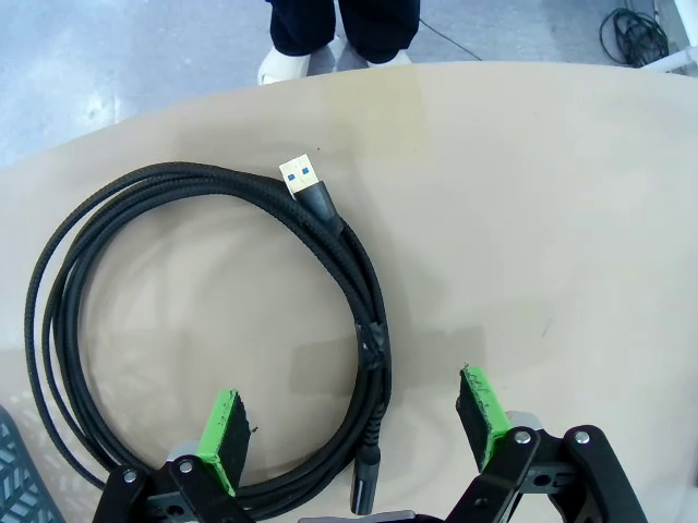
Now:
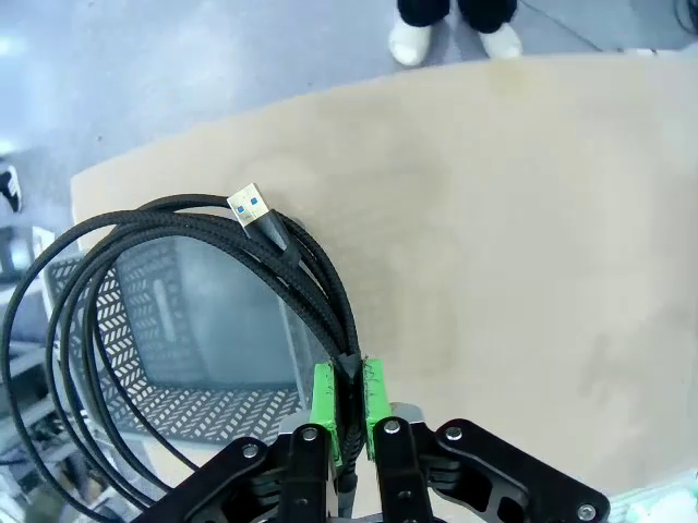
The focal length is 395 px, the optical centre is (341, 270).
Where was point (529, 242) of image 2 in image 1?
[458, 453]
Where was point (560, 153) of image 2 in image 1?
[529, 261]
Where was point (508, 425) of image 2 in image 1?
out of view
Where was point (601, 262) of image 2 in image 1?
hidden
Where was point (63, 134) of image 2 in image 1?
out of view
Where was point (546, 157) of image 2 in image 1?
[502, 274]
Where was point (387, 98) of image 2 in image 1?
[135, 156]
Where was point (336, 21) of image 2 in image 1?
[198, 51]
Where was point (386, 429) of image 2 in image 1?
on the gripper
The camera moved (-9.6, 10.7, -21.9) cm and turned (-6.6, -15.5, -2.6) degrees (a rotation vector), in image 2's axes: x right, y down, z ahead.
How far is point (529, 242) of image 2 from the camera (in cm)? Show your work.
In image 1: (458, 453)
Lens distortion: too large to triangulate
Depth ≈ 39.0 cm
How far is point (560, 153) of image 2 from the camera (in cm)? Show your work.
In image 1: (529, 261)
Lens distortion: too large to triangulate
Depth ≈ 36.7 cm
